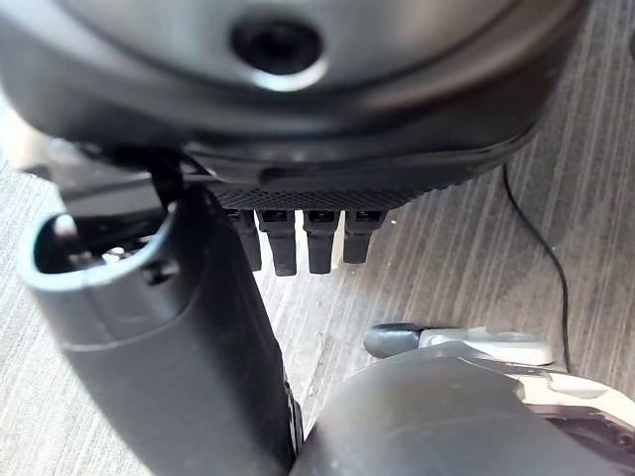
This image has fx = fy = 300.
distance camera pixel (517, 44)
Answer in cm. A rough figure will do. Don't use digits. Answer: five centimetres
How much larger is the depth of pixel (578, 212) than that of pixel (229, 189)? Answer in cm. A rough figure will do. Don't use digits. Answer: fifty centimetres
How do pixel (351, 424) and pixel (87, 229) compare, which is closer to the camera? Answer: pixel (87, 229)
